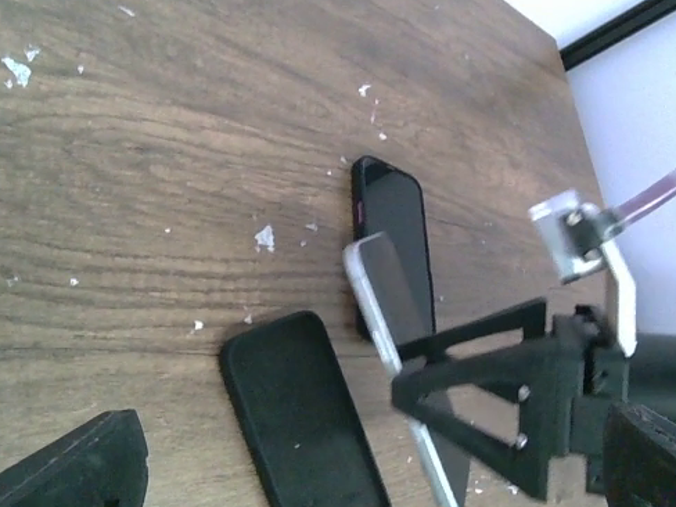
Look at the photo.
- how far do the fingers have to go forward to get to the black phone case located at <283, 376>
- 0.191 meters.
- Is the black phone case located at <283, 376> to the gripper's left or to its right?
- Left.
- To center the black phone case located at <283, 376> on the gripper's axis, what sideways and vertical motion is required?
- 0.053 meters left / 0.140 meters down.
